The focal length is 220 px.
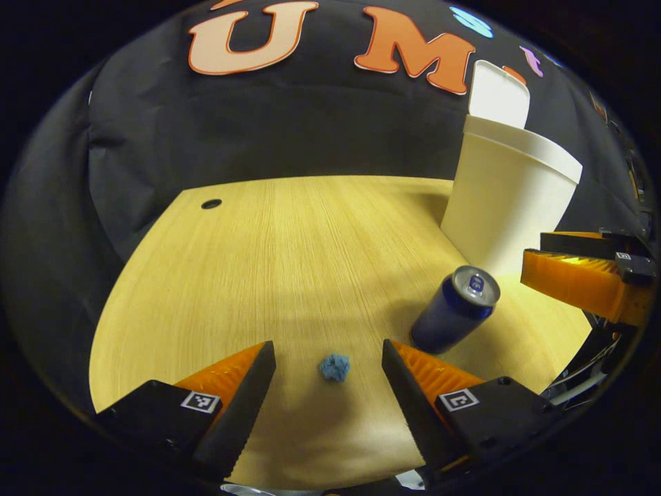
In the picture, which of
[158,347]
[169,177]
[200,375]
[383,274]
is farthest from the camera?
[169,177]

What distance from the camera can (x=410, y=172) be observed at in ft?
2.323

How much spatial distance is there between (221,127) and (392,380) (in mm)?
698

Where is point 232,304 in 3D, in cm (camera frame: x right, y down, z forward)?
(-13.1, 8.6, 26.5)

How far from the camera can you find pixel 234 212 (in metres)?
0.474

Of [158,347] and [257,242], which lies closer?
[158,347]

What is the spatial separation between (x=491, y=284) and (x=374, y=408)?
7.01 inches

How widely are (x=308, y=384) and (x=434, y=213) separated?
1.681 ft

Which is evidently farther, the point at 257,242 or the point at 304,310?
the point at 257,242

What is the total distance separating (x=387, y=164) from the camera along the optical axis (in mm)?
681

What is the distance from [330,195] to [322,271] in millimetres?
301

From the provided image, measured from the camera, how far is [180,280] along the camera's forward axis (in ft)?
0.945

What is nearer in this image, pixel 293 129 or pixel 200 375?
pixel 200 375

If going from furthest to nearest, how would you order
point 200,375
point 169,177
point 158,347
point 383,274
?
point 169,177 → point 383,274 → point 158,347 → point 200,375

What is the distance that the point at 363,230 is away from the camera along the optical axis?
43.1 centimetres

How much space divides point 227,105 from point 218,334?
2.022 ft

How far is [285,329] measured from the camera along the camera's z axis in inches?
9.52

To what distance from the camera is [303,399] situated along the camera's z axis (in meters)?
0.170

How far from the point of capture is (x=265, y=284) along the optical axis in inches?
11.86

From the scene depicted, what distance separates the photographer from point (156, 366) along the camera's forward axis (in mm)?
164

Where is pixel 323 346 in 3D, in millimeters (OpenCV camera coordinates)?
(-7, 126, 226)

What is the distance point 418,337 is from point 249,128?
663 millimetres

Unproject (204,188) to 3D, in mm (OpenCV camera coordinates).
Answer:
(-402, -219, 600)
